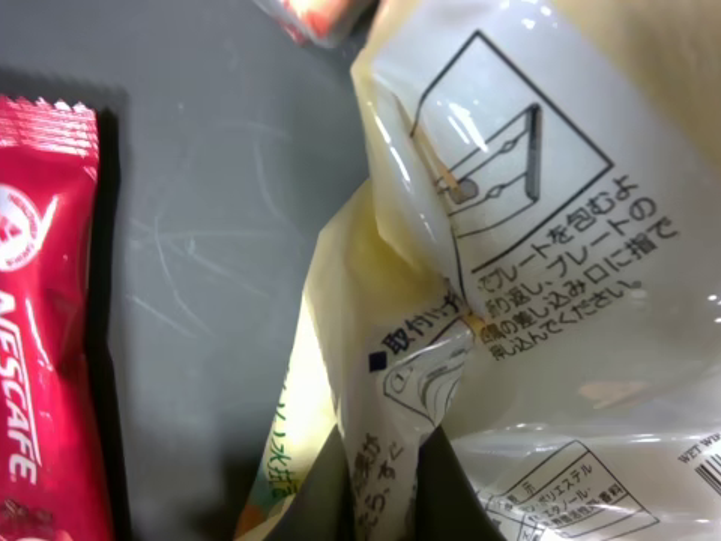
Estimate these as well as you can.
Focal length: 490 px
> From this vantage point, how far off is the surface at (199,444)? Report lengths in centimeters. Number only.
11.9
> From this vantage point, how far off is the surface at (352,196)? Report lengths in centimeters. Number only.
9.5
> From this vantage point, how far off is the surface at (209,448)? Report lengths in centimeters. Number only.
12.0
> From this vantage point, how far off is the surface at (171,442)? Report lengths in centimeters. Number only.
12.0
> From this vantage point, how far off is the surface at (523,510)? Report lengths in centimeters. Number only.
10.2
